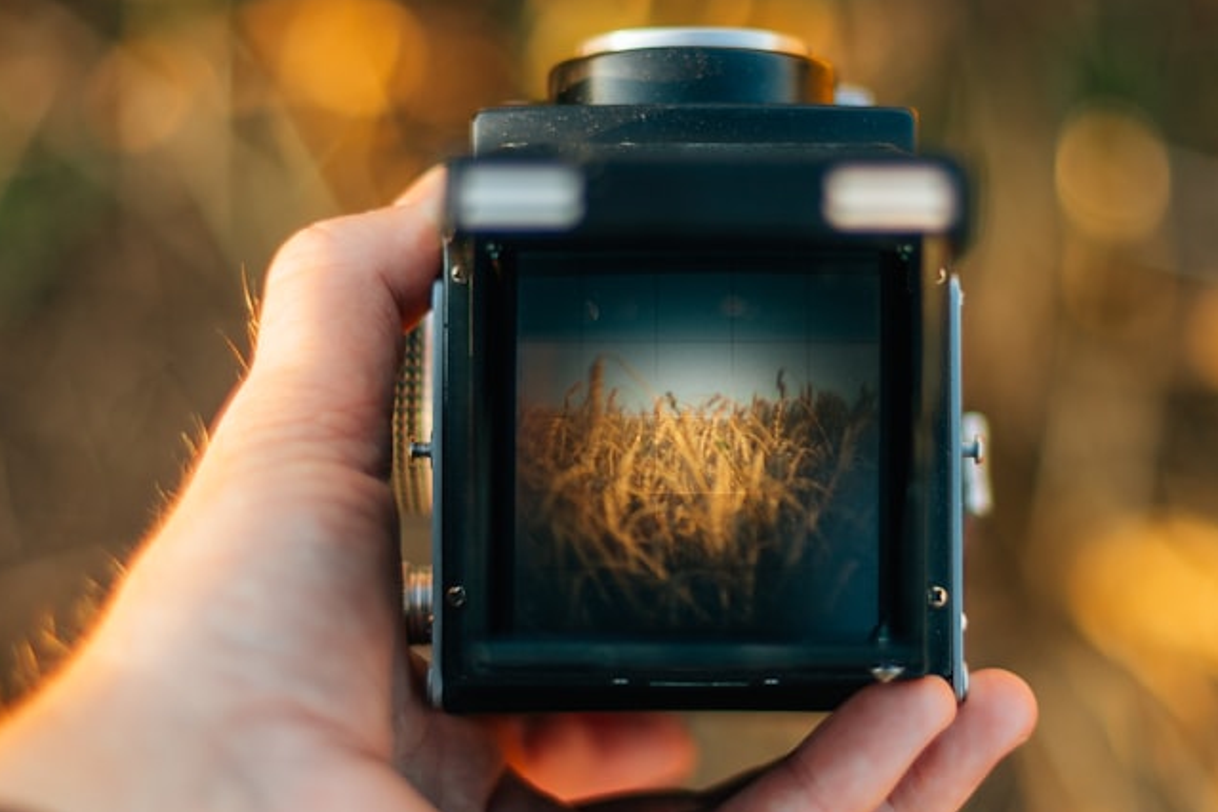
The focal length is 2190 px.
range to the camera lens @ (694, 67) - 35.2cm
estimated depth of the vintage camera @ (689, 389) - 34.0cm
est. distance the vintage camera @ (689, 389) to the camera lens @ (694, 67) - 5.4cm
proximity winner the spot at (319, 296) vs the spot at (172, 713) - the spot at (172, 713)
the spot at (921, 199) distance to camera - 31.2cm
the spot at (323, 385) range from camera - 34.9cm
